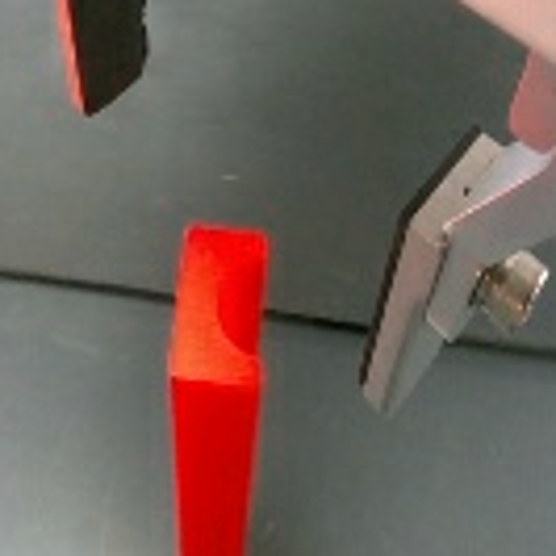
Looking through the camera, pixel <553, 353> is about 14 inches away.
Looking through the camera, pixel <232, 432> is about 7 inches away.
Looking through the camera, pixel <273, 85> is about 13 inches away.
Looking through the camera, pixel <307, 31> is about 13 inches away.
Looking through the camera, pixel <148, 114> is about 13 inches away.
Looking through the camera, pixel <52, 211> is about 13 inches away.
